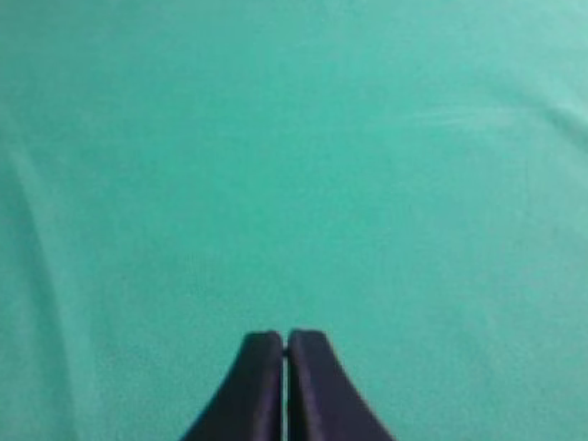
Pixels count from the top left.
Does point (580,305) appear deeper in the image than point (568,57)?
No.
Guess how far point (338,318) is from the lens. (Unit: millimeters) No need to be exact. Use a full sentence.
The z-distance from the camera to point (338,318) is 293 mm.
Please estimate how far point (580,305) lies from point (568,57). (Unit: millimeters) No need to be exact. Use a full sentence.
Measured point to point, point (580,305) and point (568,57) are 191 mm apart.
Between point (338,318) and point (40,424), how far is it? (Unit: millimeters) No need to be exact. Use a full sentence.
The segment joining point (40,424) and point (338,318) has a length of 122 mm.
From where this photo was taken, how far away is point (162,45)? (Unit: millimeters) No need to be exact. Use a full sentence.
In camera coordinates, point (162,45) has a depth of 448 mm.
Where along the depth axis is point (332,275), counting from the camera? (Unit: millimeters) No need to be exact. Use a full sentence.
The depth at point (332,275) is 309 mm.
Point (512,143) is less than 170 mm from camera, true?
No.
